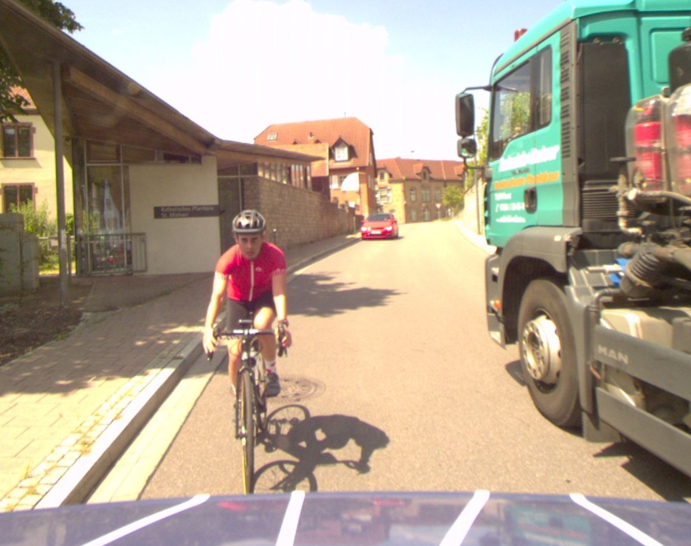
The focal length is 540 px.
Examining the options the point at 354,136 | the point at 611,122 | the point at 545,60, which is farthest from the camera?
the point at 354,136

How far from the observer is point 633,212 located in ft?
10.2

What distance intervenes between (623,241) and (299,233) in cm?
2022

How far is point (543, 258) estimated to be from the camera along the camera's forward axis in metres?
4.02

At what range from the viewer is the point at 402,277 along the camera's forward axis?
1376cm

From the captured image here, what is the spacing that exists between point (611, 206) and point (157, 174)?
499 inches

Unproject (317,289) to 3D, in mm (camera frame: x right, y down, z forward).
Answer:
(-686, 314, 11924)

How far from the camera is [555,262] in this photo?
370 centimetres

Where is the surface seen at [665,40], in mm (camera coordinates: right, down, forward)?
(1782, -1317, 3121)

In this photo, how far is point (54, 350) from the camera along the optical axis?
6.10 m

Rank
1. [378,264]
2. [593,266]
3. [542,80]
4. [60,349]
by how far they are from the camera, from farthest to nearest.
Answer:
[378,264] → [60,349] → [542,80] → [593,266]

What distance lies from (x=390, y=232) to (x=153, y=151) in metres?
16.2

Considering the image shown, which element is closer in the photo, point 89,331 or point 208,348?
point 208,348

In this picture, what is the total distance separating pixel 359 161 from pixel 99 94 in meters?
44.5

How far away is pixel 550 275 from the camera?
147 inches

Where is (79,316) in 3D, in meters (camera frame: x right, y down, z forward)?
(-4.27, 0.67, 8.40)

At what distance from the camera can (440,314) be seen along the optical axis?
9018mm

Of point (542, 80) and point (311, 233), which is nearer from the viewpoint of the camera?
point (542, 80)

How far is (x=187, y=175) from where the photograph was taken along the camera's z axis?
46.3 ft

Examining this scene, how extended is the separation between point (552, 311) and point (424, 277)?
939cm

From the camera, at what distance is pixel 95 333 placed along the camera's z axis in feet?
23.5

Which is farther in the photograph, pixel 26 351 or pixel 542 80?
pixel 26 351

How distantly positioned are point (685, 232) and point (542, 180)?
4.50 ft
